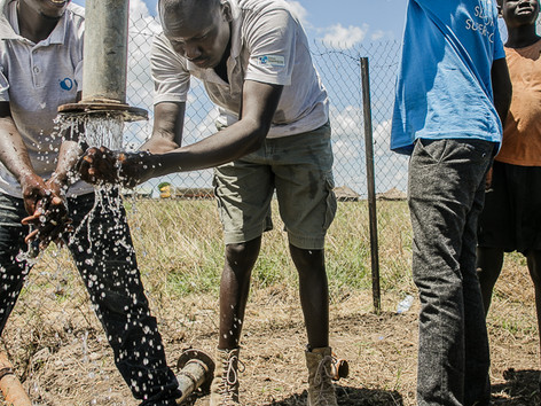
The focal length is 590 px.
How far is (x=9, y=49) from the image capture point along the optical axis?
2384 millimetres

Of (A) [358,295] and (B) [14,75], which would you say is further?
(A) [358,295]

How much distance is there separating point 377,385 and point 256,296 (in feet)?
7.40

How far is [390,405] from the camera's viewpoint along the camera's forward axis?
285 centimetres

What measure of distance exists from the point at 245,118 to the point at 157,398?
3.76ft

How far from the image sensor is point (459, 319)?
2.09 m

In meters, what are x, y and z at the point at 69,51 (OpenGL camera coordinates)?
(-0.82, 0.62, -2.41)

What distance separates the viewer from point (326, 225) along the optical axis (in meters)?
2.65

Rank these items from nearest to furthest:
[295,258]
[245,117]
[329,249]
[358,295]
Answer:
1. [245,117]
2. [295,258]
3. [358,295]
4. [329,249]

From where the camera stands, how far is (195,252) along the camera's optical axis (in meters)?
5.91

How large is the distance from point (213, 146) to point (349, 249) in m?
4.53

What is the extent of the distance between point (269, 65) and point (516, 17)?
5.10 feet

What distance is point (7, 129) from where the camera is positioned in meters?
2.27

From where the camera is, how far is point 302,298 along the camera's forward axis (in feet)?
8.83

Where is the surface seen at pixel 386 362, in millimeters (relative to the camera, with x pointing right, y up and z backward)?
(679, -929, -3450)

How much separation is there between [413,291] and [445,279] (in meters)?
3.27

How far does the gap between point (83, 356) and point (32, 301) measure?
1140 millimetres

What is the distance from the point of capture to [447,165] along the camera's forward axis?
6.92 ft

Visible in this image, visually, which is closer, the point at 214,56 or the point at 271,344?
the point at 214,56

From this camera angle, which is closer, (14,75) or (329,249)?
(14,75)

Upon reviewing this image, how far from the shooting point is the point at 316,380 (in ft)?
8.53

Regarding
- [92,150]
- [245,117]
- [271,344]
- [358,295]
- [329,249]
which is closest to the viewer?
[92,150]

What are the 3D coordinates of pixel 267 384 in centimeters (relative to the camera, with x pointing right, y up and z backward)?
(-1, -98, -321)
